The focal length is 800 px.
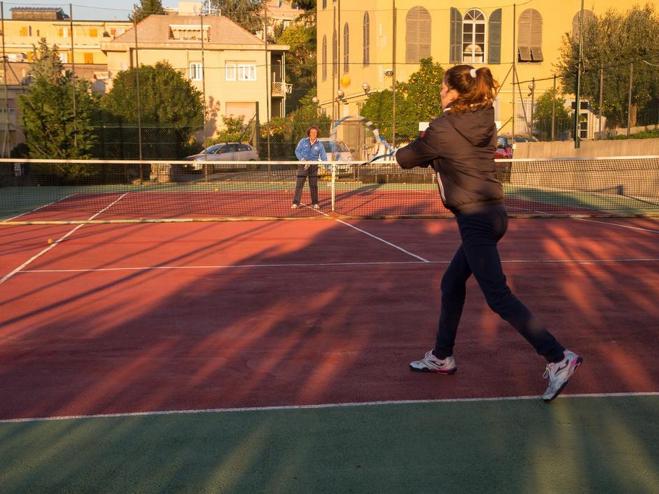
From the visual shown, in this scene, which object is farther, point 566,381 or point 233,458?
point 566,381

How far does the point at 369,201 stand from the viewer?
21.1 m

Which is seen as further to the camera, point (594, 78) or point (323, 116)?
point (323, 116)

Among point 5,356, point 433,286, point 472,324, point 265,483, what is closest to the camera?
point 265,483

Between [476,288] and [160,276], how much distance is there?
3570 mm

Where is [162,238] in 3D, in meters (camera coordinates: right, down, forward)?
(-2.70, -0.14, 12.93)

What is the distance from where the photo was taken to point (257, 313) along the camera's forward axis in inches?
283

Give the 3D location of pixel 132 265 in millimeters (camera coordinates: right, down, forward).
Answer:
(-2479, 236, 10041)

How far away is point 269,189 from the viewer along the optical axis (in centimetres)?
2615

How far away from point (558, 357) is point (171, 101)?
3476 centimetres

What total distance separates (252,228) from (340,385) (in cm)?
962

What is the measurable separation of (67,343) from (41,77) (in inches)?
920

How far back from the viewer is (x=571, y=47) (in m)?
35.3

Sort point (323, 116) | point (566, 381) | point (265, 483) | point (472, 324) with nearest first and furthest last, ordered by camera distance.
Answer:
point (265, 483)
point (566, 381)
point (472, 324)
point (323, 116)

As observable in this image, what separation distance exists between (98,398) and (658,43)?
30.2m

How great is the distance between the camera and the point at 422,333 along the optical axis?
6377 millimetres

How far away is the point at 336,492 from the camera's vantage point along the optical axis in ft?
11.1

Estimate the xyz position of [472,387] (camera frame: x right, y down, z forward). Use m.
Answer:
(0.88, 0.86, 4.92)

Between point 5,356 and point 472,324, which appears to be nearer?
point 5,356

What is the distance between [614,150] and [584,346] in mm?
19501

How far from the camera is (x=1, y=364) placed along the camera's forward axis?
5.47 meters

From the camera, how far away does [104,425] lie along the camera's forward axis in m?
4.21

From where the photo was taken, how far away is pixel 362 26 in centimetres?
3996
